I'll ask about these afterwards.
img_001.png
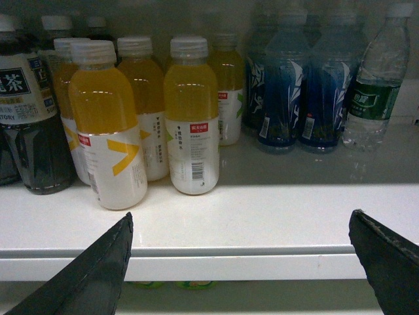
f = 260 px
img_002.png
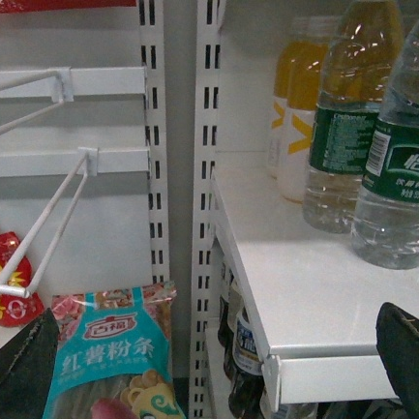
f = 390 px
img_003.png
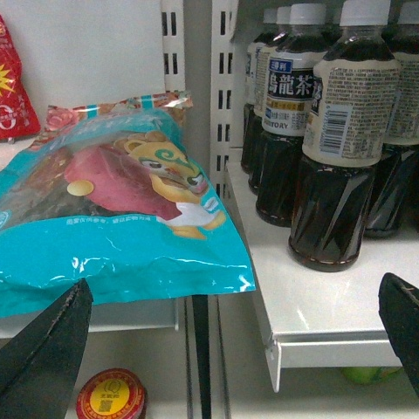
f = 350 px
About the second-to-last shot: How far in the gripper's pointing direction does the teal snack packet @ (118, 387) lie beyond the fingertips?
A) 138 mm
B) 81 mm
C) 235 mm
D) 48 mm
C)
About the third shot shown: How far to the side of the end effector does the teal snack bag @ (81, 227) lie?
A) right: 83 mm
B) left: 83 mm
B)
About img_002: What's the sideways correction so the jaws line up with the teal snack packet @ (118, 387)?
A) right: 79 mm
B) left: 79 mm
B)
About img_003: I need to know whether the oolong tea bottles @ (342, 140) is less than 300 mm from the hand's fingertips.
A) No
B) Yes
B)
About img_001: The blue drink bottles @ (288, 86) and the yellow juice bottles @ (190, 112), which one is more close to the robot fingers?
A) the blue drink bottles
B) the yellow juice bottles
B)
